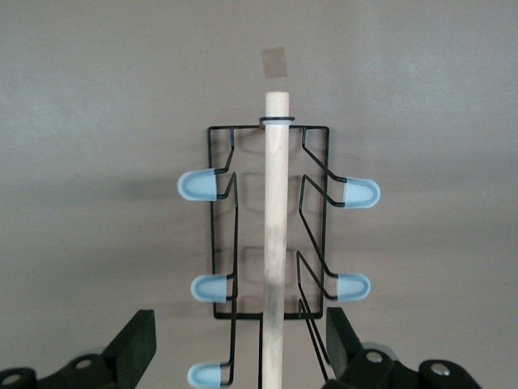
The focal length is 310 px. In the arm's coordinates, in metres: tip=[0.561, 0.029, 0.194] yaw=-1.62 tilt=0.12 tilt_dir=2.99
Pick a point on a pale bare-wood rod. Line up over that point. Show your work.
Pale bare-wood rod: pixel (275, 235)
Spot straight below the gripper: (254, 216)
Gap right in the picture ≈ 0.019 m
Gap up in the picture ≈ 0.033 m (measured parallel to the ground, though from here the point appears below the landing spot)
Picture right, in the arm's axes = (cos(yaw), sin(yaw)) = (cos(-1.62), sin(-1.62)) = (-0.049, -0.999)
Picture up, in the arm's axes = (-sin(yaw), cos(yaw)) = (0.999, -0.049)
Move = gap right × picture right + gap up × picture up = 0.019 × (-0.049, -0.999) + 0.033 × (0.999, -0.049) = (0.032, -0.021) m
Goal = tip + move = (0.561, 0.029) + (0.032, -0.021) = (0.593, 0.008) m
Distance to move = √(0.032² + (-0.021)²) = 0.038 m
Lined up already (within 0.02 m)? 0.038 ≥ 0.02, so no
